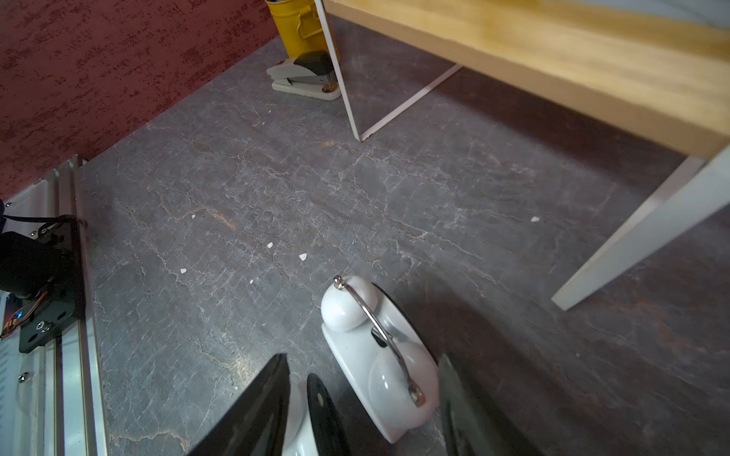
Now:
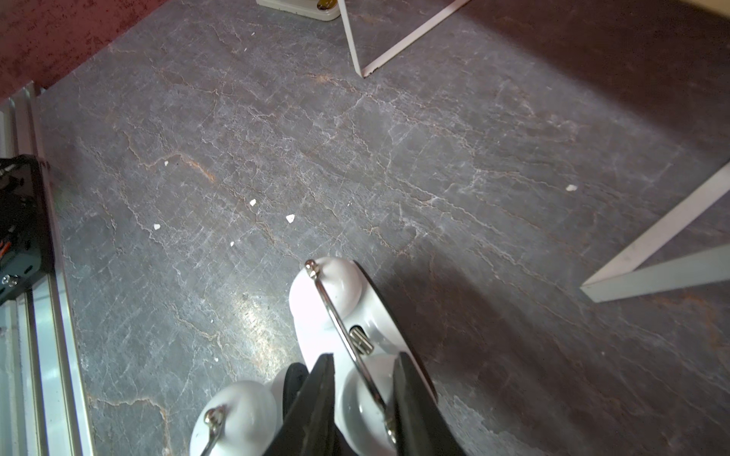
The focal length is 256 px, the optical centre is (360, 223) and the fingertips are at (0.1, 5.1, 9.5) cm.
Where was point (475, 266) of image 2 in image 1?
[463, 287]
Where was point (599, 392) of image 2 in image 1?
[578, 389]
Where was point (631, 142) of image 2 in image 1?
[577, 181]
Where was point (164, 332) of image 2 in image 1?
[187, 366]
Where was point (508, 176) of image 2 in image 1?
[483, 212]
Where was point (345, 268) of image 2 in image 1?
[364, 282]
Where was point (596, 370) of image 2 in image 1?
[573, 370]
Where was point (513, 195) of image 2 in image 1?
[489, 227]
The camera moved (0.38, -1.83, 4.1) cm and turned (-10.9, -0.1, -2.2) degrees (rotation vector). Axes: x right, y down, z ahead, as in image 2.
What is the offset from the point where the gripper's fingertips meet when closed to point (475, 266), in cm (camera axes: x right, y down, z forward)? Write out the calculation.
Match in image 1: (463, 287)
Lens distortion: small, but non-square pixels can throw off triangulation
Depth ≈ 19.9 cm
Right of the camera ≈ 8.9 cm
Down from the camera ≈ 3.1 cm
Offset = (right, down, depth) - fingertips = (8.9, 3.1, 19.9) - (0.1, 5.1, 9.5) = (8.8, -2.0, 10.4) cm
Between the fingers? no
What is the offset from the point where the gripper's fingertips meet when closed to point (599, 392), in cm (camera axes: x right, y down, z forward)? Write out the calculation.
Match in image 1: (578, 389)
Lens distortion: small
With the camera's turn undone = (578, 389) rotated by (10.9, 0.1, 2.2) degrees = (552, 334)
Parallax in y = 334 - 392 = -58 px
Pixels from centre = 334 - 223 = 111 px
Depth = (focal length * move down - pixels from centre * move ahead) / parallax = (256 * (-1.83) - 111 * 4.1) / (-58) = (-468.48 - 455.1) / (-58) = -923.58 / (-58) = 15.9 cm
Right of the camera ≈ 14.8 cm
Down from the camera ≈ 9.8 cm
Offset = (right, down, depth) - fingertips = (14.8, 9.8, 15.9) - (0.1, 5.1, 9.5) = (14.7, 4.7, 6.4) cm
Between the fingers? no
